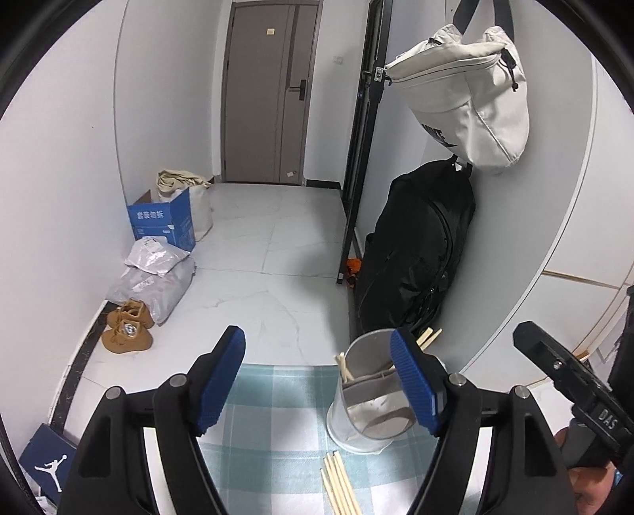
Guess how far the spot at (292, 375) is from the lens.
roughly 38.8 centimeters
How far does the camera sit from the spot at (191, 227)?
roughly 124.7 centimeters
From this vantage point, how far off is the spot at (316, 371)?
roughly 39.9 centimeters
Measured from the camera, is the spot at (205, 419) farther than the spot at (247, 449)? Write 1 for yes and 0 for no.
0
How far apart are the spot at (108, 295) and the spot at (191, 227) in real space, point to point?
roughly 61.1 centimeters
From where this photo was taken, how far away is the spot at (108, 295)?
roughly 81.2 centimeters
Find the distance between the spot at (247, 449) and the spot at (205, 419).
roughly 30.4 centimeters
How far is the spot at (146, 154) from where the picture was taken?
roughly 101.7 centimeters
